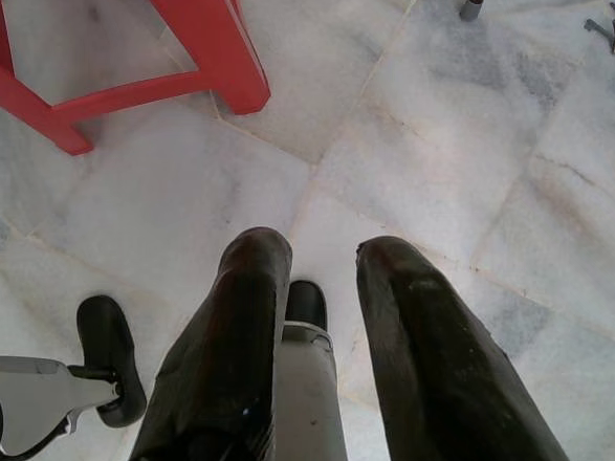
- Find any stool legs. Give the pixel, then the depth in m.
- (219, 42), 0.465 meters
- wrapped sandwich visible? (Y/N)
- N
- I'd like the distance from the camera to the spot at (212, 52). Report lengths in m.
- 0.473 meters
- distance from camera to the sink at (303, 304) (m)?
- not in the image
